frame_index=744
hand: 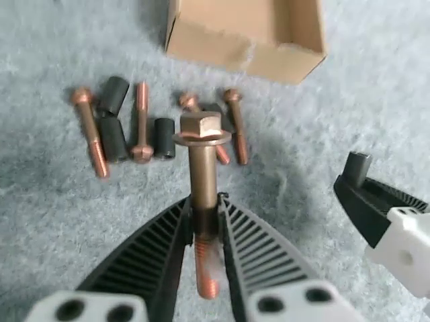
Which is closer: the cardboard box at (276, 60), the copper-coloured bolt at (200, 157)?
The copper-coloured bolt.
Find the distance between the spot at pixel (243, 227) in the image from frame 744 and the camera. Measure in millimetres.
107 millimeters.
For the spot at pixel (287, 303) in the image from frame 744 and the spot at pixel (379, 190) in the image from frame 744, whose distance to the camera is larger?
The spot at pixel (379, 190) in the image from frame 744.
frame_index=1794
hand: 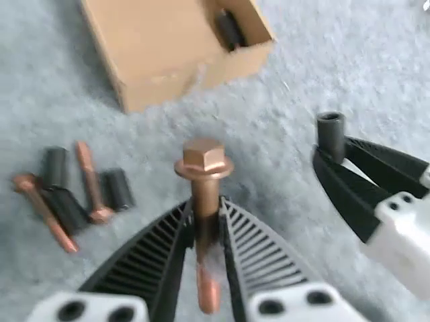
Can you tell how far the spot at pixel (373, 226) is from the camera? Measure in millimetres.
161 millimeters.
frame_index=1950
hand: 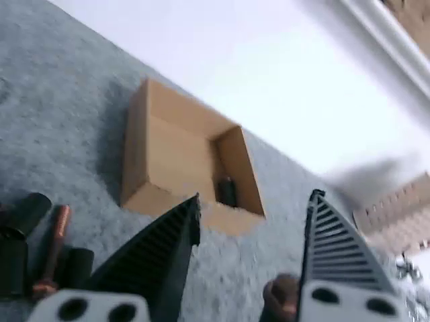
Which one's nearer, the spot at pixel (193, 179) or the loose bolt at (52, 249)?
The loose bolt at (52, 249).
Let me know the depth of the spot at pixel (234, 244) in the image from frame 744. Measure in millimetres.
99 millimeters.
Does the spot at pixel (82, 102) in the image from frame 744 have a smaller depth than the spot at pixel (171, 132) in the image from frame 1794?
Yep.
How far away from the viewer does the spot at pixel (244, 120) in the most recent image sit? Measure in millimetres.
539 millimeters.
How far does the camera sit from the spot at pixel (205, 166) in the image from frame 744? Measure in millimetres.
116 millimeters.
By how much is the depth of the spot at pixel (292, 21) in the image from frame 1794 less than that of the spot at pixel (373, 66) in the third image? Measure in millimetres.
112 millimeters.
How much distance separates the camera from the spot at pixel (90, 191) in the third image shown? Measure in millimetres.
273 millimeters.
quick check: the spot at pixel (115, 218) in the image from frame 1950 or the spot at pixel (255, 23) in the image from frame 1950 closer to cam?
The spot at pixel (115, 218) in the image from frame 1950.
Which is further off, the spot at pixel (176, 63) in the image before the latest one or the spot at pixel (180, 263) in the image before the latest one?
The spot at pixel (176, 63) in the image before the latest one.
